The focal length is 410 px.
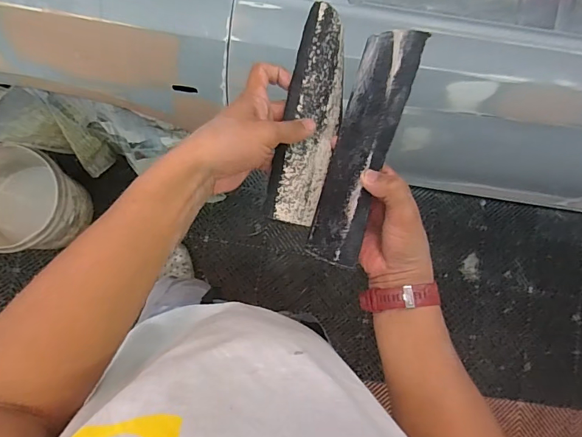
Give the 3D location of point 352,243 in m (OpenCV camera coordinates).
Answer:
(0.060, 0.025, 0.406)

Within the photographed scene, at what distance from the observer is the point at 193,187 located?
1.165ft

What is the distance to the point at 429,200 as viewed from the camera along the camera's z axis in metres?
1.567

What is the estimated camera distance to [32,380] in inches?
11.32

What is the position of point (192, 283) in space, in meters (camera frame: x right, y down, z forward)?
(-0.197, 0.131, 0.825)

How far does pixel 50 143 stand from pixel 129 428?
3.717ft

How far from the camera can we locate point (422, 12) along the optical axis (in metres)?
0.611

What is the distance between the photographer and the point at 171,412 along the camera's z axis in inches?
10.36

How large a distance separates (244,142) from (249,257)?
115.0 centimetres

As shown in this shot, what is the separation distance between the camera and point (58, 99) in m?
0.921

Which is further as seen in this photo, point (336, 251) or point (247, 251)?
point (247, 251)

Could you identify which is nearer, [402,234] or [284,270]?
[402,234]

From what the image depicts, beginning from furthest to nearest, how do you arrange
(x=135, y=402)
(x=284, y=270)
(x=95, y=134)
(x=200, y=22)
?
(x=284, y=270) > (x=95, y=134) > (x=200, y=22) > (x=135, y=402)

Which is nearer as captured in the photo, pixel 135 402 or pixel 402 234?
pixel 135 402

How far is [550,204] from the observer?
1.265 metres

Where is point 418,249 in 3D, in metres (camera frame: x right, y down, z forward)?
(0.123, 0.030, 0.398)

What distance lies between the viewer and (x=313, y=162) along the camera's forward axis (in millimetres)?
436

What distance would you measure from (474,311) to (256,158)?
4.660 ft

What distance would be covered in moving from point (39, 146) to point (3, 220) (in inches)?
12.88

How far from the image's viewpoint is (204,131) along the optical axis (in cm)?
35.2

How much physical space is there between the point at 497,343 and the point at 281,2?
142.6 cm

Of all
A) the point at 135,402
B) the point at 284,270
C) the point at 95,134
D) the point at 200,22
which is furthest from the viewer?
the point at 284,270

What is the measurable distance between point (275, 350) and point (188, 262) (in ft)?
3.482
